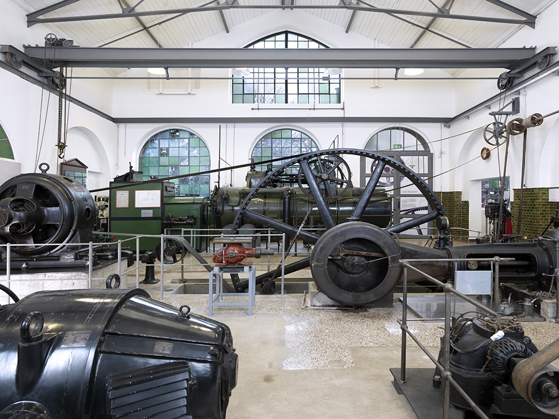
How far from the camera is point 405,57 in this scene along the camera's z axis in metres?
7.53

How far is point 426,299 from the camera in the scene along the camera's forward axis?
526cm

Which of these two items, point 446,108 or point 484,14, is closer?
point 484,14

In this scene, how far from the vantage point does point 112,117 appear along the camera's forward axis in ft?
39.3

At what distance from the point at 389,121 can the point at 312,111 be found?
2426 millimetres

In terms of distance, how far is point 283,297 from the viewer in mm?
4995

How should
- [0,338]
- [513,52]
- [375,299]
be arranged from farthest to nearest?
[513,52] > [375,299] > [0,338]

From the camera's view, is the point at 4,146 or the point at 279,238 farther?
the point at 279,238

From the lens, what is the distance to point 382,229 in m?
3.97

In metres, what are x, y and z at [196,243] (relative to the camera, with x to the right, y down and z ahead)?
(-1.95, 0.80, 9.20)

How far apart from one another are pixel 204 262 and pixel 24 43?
5.77 m

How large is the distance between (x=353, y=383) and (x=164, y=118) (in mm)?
11016

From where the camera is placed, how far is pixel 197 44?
12.2 m

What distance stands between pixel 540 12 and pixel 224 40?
8619mm

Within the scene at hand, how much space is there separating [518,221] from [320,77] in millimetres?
7002

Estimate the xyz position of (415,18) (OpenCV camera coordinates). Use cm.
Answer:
(351, -492, 962)

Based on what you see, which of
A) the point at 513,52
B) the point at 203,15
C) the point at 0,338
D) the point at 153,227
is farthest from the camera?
the point at 203,15

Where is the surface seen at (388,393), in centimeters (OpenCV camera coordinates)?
(72, 121, 247)

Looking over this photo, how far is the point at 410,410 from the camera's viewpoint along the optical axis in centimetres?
226

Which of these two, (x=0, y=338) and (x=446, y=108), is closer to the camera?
(x=0, y=338)

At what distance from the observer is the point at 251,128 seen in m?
12.0

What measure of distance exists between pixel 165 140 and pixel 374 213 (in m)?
7.26

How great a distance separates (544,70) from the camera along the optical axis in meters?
6.82
